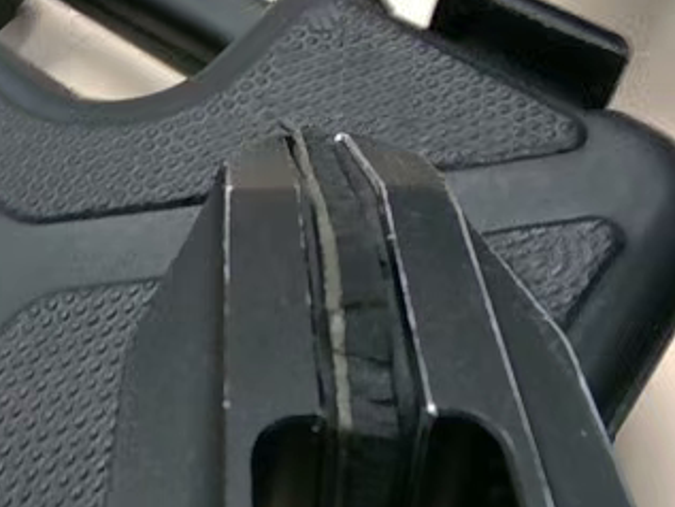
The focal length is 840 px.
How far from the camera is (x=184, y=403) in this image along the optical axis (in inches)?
2.42

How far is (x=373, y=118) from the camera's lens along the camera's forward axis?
0.110 metres

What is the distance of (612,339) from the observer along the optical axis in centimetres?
8.9

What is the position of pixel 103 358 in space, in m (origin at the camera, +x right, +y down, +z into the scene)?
(-0.026, 0.011, 0.090)

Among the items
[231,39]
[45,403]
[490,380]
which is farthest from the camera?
[231,39]

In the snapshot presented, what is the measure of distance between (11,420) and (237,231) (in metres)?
0.034

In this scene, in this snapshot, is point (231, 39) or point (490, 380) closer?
point (490, 380)

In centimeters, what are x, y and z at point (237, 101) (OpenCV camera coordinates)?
(-1.4, -2.1, 11.2)

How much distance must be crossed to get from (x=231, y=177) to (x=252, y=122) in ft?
0.056

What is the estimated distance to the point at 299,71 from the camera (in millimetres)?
115

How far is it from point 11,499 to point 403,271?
4.7cm

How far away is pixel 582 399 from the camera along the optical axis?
0.207ft

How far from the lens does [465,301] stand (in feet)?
0.222

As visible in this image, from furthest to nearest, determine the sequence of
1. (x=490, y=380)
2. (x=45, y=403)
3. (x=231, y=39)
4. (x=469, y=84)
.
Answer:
1. (x=231, y=39)
2. (x=469, y=84)
3. (x=45, y=403)
4. (x=490, y=380)

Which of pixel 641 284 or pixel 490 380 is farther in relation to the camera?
pixel 641 284

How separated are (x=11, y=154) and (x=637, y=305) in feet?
0.261

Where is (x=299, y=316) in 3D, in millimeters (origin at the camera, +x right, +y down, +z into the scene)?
(-3, 5, 64)

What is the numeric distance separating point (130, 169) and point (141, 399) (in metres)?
0.048

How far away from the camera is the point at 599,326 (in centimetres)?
8.9

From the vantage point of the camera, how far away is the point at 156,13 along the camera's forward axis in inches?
6.24

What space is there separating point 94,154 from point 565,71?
66 mm

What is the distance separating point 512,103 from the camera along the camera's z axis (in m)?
0.110
